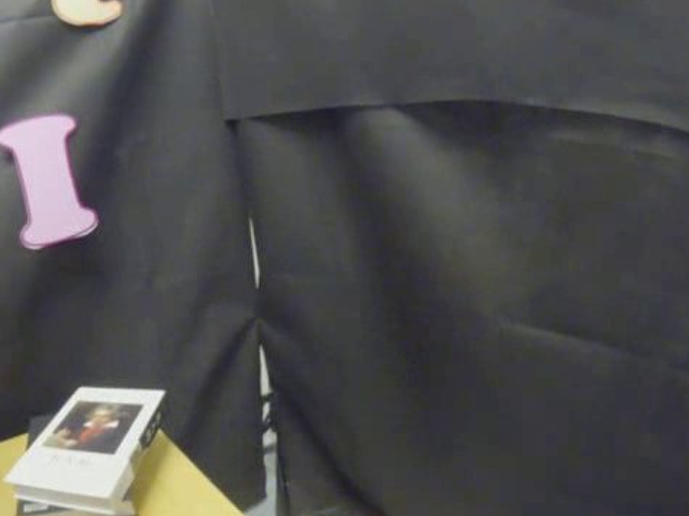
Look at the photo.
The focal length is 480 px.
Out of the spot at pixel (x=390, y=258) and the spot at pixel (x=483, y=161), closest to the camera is the spot at pixel (x=483, y=161).
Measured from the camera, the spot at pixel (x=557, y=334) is 81.5 cm away.
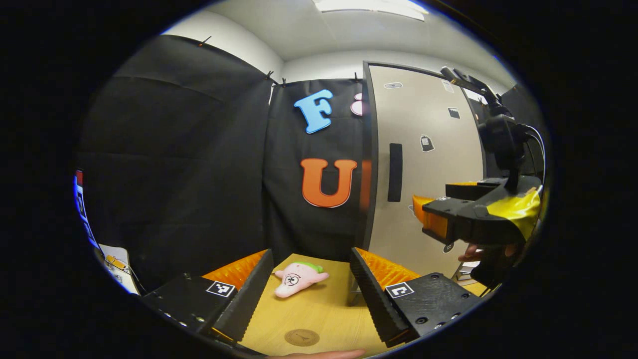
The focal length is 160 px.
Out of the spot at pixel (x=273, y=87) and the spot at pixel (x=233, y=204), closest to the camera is the spot at pixel (x=233, y=204).
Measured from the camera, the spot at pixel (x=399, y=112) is 32.6 cm away.
